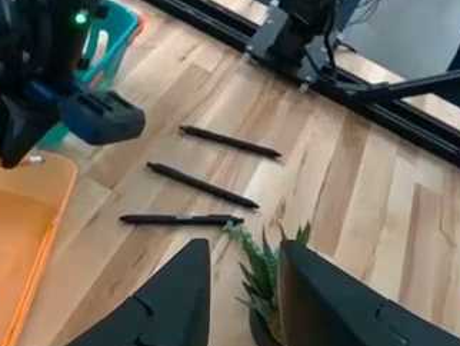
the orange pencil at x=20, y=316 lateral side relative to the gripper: Left.
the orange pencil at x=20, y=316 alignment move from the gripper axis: Left 7 in, down 8 in.
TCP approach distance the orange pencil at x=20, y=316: 10 in.
